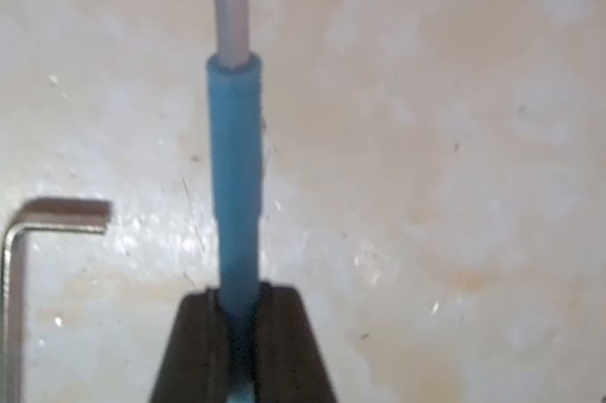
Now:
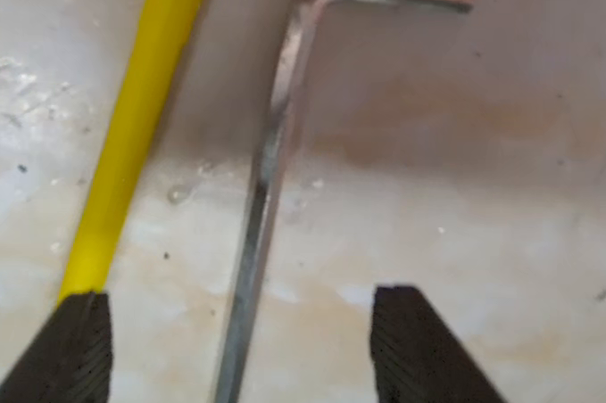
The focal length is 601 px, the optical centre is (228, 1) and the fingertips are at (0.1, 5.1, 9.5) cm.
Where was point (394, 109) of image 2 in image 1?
[83, 289]
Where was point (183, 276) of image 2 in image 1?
out of view
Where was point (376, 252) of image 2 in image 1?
[91, 382]
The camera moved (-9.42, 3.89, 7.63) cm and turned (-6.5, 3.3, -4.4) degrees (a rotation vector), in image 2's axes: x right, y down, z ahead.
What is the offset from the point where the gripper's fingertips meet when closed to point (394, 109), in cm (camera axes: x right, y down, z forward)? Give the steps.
Match in image 1: (83, 289)
Lens distortion: small
With the camera's turn undone = (83, 289) rotated by (6.5, -3.3, 4.4) degrees = (35, 200)
Parallax in x = 35 - 394 = -359 px
Pixels from centre = 35 - 228 = -193 px
Depth = (focal length * move right - pixels from centre * move ahead) / parallax = (601 * (-9.42) - (-193) * 7.63) / (-359) = (-5661.42 - (-1472.59)) / (-359) = -4188.83 / (-359) = 11.7 cm
Right of the camera = (x - centre x) * depth / focal length = (394 - 228) * 11.7 / 601 = 3.2 cm
Down from the camera = (y - centre y) * depth / focal length = (109 - 1) * 11.7 / 601 = 2.1 cm
From the fingertips = (right, down, depth) - fingertips = (3.2, 2.1, 11.7) - (0.1, 5.1, 9.5) = (3.1, -3.0, 2.2) cm
Would the fingertips close on that exact spot? no
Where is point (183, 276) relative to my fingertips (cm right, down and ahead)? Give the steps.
Match in image 1: out of view, so can't triangulate
Depth ~ 12.6 cm
Right of the camera ~ -1.0 cm
Down from the camera ~ 5.4 cm
From the fingertips = (right, down, depth) - fingertips = (-1.0, 5.4, 12.6) - (0.1, 5.1, 9.5) = (-1.1, 0.3, 3.1) cm
Would the fingertips close on that exact spot? no
